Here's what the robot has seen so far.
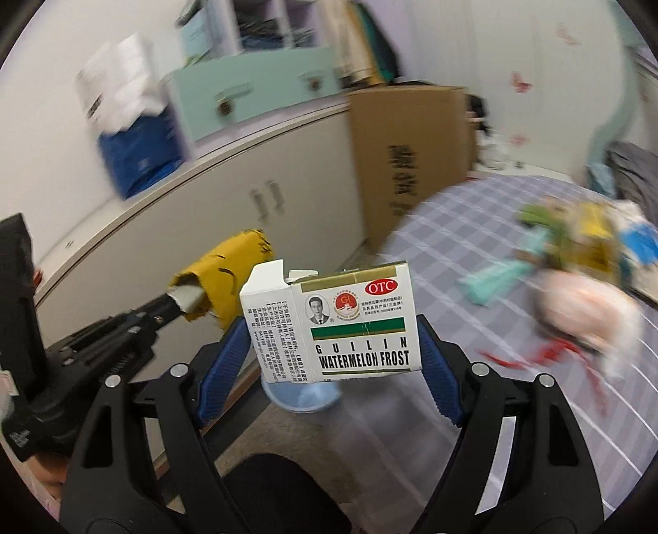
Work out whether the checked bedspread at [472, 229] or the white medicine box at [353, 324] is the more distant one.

The checked bedspread, by depth.

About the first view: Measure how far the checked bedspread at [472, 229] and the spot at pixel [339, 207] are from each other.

Estimated: 0.848 meters.

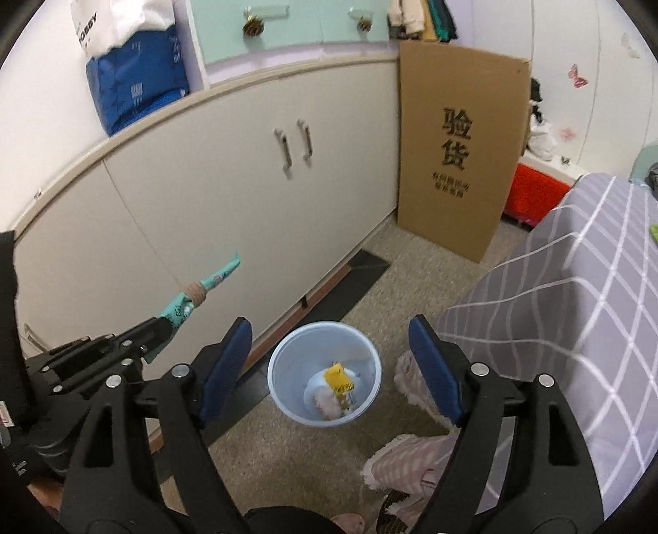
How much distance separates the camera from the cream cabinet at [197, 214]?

Somewhere near 0.443 meters.

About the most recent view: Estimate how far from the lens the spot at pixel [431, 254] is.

1.025 meters or so.

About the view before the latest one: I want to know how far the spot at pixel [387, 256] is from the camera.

Somewhere near 0.248 meters.

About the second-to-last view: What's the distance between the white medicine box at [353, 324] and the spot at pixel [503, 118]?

Around 1.579 meters, point to point.

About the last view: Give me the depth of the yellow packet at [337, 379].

Roughly 0.650 meters from the viewpoint.

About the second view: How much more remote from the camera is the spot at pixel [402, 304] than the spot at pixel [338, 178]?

Depth difference is 0.147 meters.

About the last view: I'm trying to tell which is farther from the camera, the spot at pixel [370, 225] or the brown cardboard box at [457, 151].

The spot at pixel [370, 225], by depth.

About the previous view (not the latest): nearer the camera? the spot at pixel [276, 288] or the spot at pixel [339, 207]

The nearer one is the spot at pixel [276, 288].

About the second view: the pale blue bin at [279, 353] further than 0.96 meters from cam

no

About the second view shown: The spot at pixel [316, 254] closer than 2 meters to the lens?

yes

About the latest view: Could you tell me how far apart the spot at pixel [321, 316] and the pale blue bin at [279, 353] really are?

That's roughly 0.355 meters.

